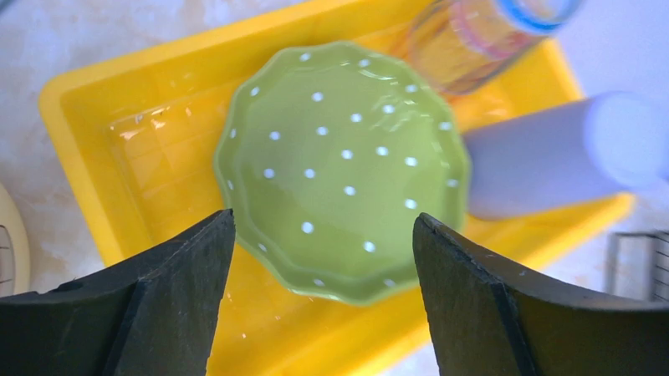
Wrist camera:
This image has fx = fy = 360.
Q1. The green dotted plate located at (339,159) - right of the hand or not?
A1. Yes

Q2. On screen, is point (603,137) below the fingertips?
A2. No

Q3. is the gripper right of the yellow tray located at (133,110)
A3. Yes

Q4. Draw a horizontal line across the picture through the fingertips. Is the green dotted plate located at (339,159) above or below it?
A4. Above

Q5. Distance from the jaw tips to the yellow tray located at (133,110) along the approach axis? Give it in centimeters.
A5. 12.4 cm

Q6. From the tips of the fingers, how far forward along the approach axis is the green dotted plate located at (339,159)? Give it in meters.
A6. 0.107 m

